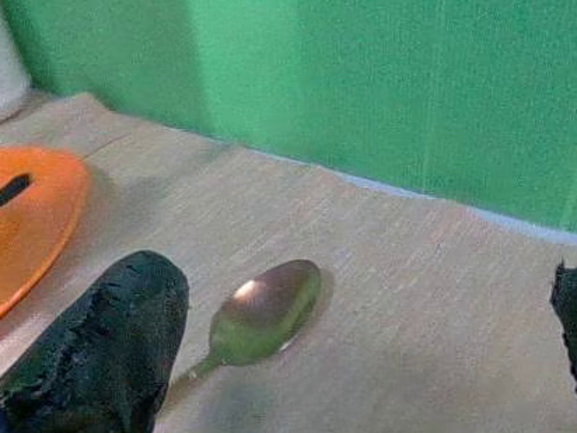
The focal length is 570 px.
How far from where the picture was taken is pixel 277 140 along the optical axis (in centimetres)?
39.1

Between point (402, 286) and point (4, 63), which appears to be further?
point (4, 63)

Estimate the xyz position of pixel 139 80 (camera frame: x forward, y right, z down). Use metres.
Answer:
(0.437, -0.110, -0.101)

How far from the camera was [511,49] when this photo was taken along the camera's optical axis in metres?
0.269

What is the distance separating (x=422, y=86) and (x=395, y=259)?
0.096 meters

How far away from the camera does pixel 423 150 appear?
0.330 meters

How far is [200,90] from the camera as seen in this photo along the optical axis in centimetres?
40.6

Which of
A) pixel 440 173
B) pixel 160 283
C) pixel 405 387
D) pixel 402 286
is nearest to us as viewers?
pixel 160 283

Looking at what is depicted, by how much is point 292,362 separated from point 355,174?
15.6cm

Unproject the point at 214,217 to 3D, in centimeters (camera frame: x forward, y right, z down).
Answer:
(34.1, -4.3, 0.1)

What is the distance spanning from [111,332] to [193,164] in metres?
0.322

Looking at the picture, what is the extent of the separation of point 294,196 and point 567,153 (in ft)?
0.517

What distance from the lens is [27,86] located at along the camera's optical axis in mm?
490

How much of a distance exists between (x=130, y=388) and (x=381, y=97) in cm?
27.4

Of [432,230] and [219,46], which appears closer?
[432,230]

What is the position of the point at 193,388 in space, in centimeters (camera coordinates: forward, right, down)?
(24.3, -4.0, 7.4)

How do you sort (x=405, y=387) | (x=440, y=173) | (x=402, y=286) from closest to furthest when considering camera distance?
(x=405, y=387), (x=402, y=286), (x=440, y=173)

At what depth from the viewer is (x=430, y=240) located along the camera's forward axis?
309 millimetres

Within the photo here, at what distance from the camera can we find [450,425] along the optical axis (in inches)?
8.58

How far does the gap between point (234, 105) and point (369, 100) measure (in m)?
0.106

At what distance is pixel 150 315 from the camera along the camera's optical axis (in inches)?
3.44

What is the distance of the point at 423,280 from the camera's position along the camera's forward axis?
28.4 cm

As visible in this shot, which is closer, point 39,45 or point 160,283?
point 160,283
